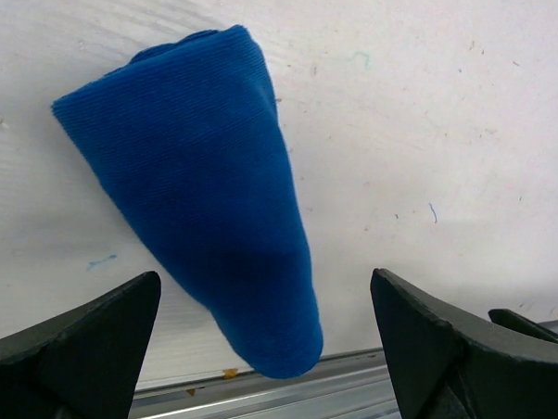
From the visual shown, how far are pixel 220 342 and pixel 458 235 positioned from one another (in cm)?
24.0

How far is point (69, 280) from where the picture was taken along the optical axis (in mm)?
186

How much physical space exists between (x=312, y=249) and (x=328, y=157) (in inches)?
2.61

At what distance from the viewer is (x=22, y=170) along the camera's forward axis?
6.41 inches

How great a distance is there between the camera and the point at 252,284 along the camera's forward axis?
0.522 feet

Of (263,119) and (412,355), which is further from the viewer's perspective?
(263,119)

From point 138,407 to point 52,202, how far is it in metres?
0.143

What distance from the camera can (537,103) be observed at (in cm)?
33.4

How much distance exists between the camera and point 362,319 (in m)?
0.308

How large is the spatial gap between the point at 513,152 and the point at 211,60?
12.96 inches

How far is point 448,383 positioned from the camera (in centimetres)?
8.2

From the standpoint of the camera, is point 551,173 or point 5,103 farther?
point 551,173

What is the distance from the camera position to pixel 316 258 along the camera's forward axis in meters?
0.261

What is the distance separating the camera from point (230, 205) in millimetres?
142

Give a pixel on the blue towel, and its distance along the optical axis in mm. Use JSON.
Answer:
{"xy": [202, 185], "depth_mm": 136}

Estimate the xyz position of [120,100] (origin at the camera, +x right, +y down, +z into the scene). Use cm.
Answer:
(-5.1, -3.5, 11.8)

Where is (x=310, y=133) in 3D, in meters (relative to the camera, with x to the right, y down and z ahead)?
(0.020, -0.047, 0.227)

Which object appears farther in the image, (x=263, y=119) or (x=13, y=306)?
(x=13, y=306)
